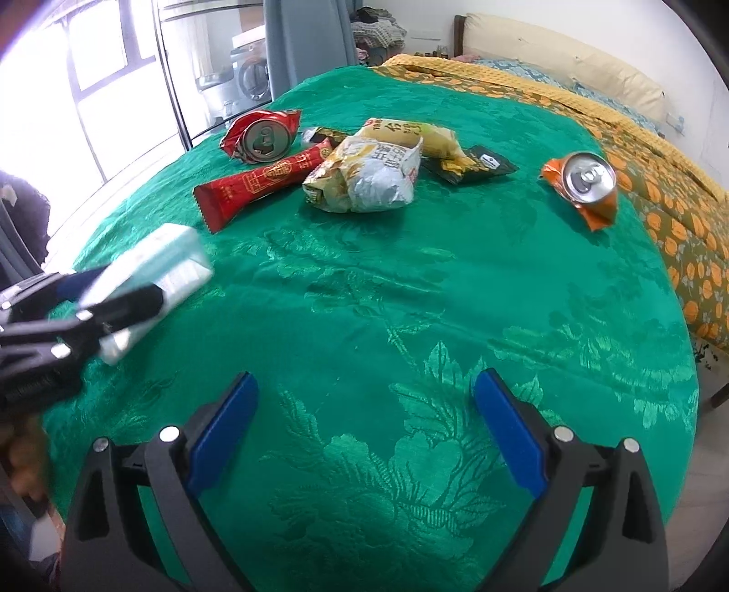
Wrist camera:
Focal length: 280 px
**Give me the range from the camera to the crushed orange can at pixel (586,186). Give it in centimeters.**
16.3

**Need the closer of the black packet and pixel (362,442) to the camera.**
pixel (362,442)

